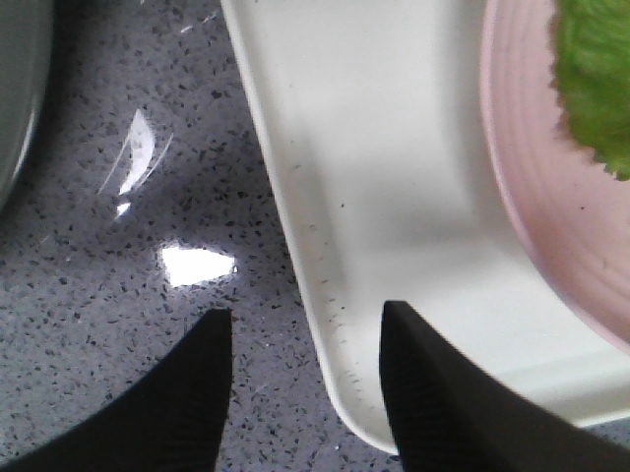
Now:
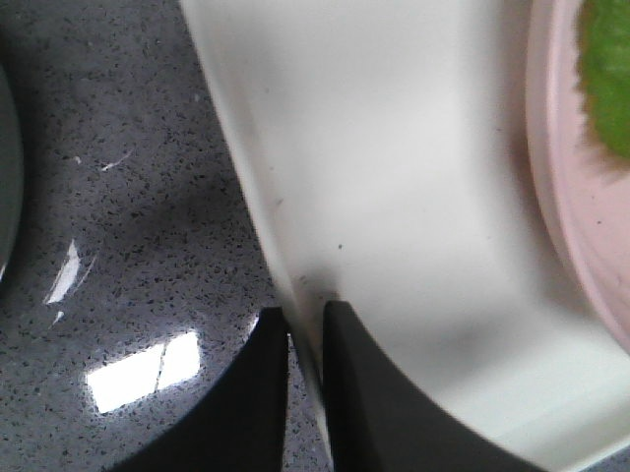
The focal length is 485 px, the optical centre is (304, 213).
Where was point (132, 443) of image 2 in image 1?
hidden
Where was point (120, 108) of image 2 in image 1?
out of view
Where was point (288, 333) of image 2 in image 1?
on the gripper
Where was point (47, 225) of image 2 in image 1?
[94, 95]
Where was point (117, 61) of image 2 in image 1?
out of view
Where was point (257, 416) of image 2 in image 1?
on the gripper
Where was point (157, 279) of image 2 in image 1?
[240, 194]
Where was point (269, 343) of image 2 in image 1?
on the gripper
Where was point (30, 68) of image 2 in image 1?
out of view
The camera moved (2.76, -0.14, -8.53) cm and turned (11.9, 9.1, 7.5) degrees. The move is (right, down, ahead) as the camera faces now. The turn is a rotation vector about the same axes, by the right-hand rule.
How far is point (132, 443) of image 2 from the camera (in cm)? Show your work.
Same point in image 1: hidden, so can't triangulate
Depth by eye ~ 24.1 cm
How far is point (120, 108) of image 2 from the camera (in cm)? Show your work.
Same point in image 1: out of view, so can't triangulate
Depth by eye ~ 24.1 cm
